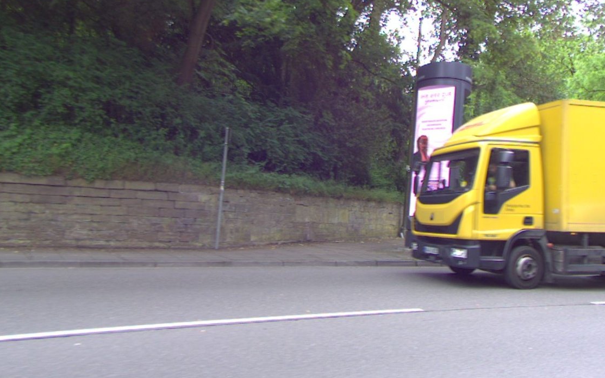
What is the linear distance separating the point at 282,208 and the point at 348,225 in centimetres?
352

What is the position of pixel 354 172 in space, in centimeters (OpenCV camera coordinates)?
(196, -62, 2072)

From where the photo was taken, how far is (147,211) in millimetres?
12503

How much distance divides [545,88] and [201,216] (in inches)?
886

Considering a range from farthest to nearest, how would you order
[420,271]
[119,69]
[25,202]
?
1. [119,69]
2. [25,202]
3. [420,271]

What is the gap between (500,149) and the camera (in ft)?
31.2

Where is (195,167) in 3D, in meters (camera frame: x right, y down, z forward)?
(-2.67, -0.51, 13.31)

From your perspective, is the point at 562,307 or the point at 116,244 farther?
the point at 116,244

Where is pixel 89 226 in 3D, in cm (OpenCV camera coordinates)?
(-480, 81, 1192)

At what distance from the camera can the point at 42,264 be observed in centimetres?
875

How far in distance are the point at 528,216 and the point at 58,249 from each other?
29.0ft

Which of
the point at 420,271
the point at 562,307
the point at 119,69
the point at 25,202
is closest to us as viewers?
the point at 562,307

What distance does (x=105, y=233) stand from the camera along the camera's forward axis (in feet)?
39.6

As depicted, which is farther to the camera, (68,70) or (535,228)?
(68,70)

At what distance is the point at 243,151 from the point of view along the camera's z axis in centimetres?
1529

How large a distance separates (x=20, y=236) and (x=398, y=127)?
17.4 m

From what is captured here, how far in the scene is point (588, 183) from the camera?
9.58 metres

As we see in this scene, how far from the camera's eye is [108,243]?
39.6 ft

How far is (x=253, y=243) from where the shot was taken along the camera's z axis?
541 inches

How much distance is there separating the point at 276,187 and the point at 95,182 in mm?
5090

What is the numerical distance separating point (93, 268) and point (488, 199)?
22.2 ft

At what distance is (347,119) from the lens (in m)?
18.6
